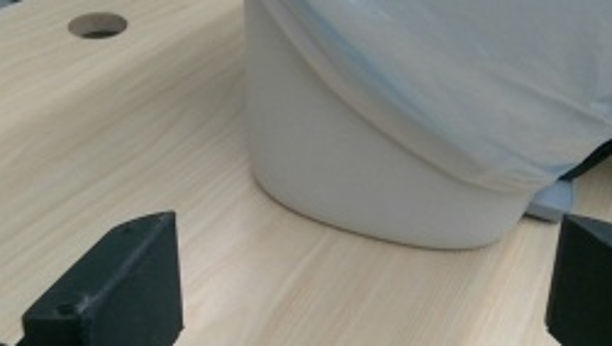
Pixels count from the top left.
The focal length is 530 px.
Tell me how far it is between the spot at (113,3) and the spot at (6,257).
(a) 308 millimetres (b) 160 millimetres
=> (a) 308 millimetres
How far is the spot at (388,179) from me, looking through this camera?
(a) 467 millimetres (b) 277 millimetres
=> (b) 277 millimetres
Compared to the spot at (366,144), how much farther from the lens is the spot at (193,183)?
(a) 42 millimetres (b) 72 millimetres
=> (b) 72 millimetres
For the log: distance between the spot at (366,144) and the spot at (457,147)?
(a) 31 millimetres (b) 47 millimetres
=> (b) 47 millimetres
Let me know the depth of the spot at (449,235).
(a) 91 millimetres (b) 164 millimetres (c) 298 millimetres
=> (c) 298 millimetres
